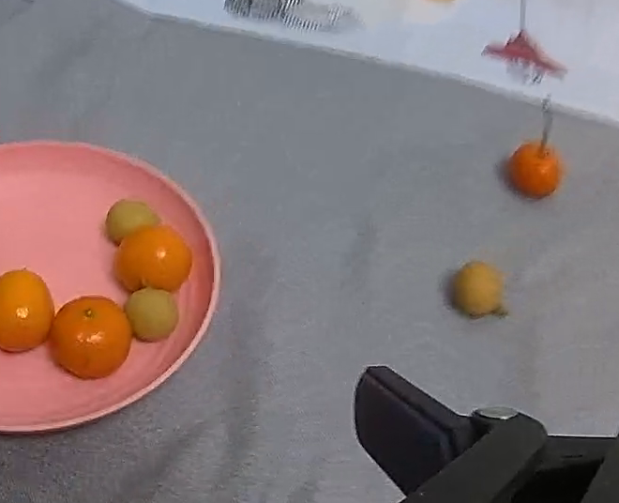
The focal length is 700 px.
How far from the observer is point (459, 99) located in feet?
1.79

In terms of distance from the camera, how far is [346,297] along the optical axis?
393mm

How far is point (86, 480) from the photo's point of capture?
290 mm

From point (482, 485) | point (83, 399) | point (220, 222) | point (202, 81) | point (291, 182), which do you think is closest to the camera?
point (482, 485)

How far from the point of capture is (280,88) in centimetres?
52.1

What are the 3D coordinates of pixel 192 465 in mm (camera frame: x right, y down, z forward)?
(-50, 97, 305)

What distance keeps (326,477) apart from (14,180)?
0.25 metres

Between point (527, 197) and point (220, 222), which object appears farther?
point (527, 197)

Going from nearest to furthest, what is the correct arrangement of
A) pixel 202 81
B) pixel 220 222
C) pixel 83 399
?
1. pixel 83 399
2. pixel 220 222
3. pixel 202 81

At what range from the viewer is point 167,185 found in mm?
393

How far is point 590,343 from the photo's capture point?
392 millimetres

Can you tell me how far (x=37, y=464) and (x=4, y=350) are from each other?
0.212ft

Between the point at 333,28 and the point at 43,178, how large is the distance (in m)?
0.30

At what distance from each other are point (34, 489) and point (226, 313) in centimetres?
13.7

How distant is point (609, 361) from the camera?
1.258 feet

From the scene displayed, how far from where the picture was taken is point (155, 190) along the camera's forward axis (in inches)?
15.56

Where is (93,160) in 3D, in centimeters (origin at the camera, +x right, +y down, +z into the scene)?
(-12.8, -5.5, 40.4)

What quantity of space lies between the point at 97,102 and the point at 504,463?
448 millimetres

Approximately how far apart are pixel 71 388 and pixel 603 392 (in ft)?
0.93

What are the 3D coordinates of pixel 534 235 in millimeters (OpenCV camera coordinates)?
(151, -9, 452)

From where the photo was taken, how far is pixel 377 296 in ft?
1.30

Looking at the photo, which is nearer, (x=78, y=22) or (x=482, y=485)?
(x=482, y=485)
